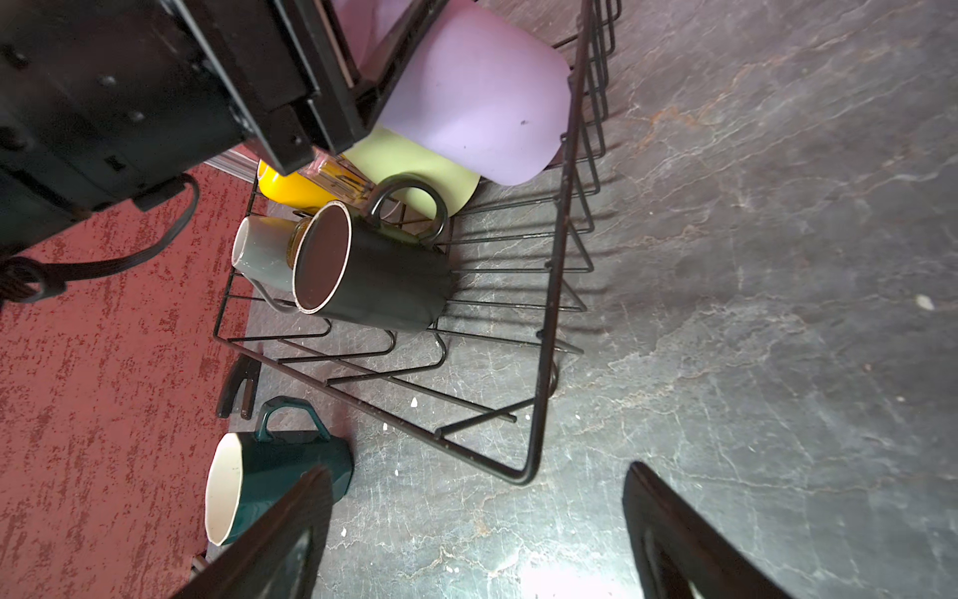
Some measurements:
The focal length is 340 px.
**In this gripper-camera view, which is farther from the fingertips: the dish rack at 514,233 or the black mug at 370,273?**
dish rack

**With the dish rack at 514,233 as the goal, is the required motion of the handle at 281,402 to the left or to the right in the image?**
right

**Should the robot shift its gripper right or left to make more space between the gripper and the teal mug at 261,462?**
right

